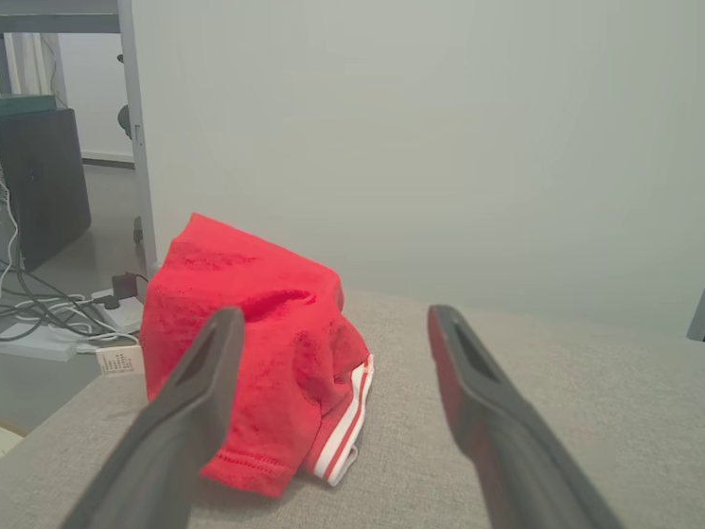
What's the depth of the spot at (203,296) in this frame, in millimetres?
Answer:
280 millimetres
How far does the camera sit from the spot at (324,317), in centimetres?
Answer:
27.9 centimetres
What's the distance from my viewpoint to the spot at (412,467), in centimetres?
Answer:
26.8 centimetres
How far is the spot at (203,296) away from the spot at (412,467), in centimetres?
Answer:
15.6 centimetres
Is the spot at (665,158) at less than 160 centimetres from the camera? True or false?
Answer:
true
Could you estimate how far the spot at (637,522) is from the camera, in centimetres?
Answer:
24.1 centimetres
